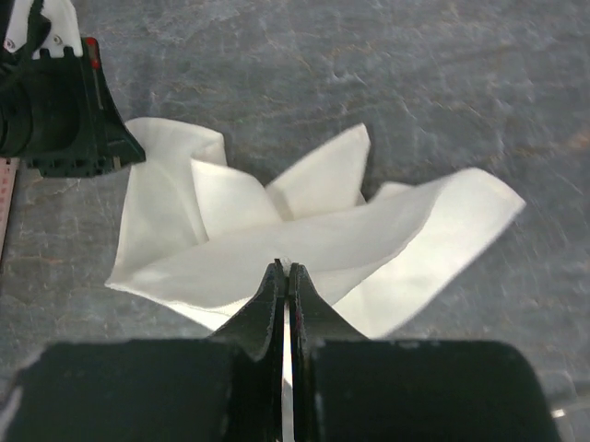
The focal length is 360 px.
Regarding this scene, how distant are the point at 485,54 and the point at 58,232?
0.458 m

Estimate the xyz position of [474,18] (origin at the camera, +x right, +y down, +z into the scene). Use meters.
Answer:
(0.154, -0.173, 0.303)

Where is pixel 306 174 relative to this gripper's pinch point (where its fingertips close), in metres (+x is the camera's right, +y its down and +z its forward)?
(0.014, -0.064, 0.181)

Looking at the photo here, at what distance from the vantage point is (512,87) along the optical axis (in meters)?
0.300

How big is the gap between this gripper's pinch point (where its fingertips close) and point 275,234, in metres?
0.181

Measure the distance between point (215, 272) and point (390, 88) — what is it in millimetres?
227

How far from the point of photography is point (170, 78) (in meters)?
0.358

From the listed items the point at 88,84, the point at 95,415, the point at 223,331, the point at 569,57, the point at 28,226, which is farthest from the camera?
the point at 28,226

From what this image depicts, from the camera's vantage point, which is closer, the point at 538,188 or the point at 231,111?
the point at 538,188

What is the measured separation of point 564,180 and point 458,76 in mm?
124

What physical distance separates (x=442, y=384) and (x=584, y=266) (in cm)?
35.3

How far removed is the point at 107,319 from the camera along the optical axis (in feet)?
1.275

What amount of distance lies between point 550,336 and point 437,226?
136 mm

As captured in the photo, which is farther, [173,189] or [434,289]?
[173,189]

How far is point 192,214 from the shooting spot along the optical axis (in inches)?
14.23

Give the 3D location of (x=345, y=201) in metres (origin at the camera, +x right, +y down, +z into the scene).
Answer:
(0.047, -0.019, 0.324)

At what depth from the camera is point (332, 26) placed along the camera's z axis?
0.325 meters

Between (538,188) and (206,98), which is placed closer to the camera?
(538,188)

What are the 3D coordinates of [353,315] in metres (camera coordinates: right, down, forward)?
(0.054, 0.083, 0.321)

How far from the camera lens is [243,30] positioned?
34.1 centimetres

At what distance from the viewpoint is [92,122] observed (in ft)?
0.853

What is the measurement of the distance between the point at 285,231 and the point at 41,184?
0.284 m

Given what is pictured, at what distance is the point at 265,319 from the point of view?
88mm

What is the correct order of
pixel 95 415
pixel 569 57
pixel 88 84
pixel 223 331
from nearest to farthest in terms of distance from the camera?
pixel 95 415 → pixel 223 331 → pixel 88 84 → pixel 569 57

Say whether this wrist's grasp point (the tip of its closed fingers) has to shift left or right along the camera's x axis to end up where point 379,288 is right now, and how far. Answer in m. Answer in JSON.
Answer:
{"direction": "right", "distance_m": 0.078}

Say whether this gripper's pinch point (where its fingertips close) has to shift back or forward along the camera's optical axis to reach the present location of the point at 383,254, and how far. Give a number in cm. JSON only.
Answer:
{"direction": "forward", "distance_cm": 14.5}

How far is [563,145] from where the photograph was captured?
295 millimetres
